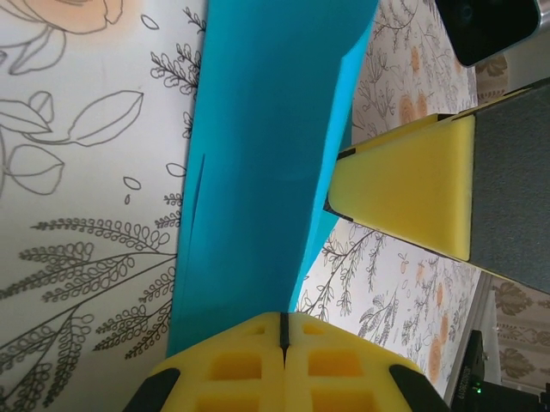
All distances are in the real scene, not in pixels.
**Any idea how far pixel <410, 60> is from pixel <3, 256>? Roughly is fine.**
27 cm

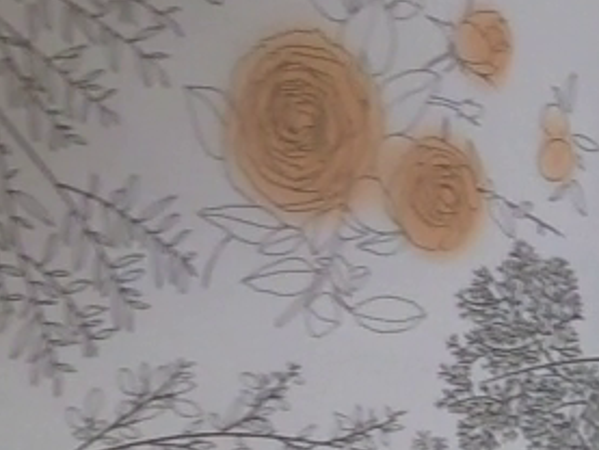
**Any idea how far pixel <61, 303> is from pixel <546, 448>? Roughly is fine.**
14 cm

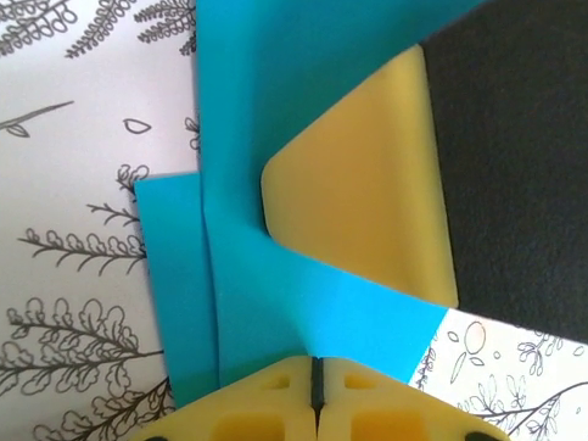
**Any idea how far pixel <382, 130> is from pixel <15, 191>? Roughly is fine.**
5 cm

